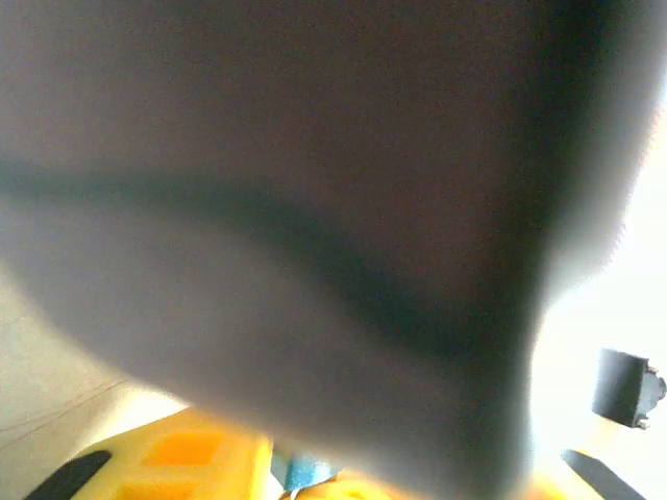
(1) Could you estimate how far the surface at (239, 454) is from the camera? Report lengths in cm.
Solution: Estimated at 6.3 cm.
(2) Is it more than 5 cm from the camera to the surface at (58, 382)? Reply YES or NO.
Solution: YES
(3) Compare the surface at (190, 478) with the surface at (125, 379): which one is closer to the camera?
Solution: The surface at (190, 478) is the nearer one.
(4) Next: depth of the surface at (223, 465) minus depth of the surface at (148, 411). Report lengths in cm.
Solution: Estimated -4.0 cm.
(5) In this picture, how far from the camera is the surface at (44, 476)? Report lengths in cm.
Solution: About 7.7 cm from the camera.
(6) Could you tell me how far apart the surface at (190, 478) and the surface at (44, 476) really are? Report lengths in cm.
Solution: My estimate is 4.2 cm.
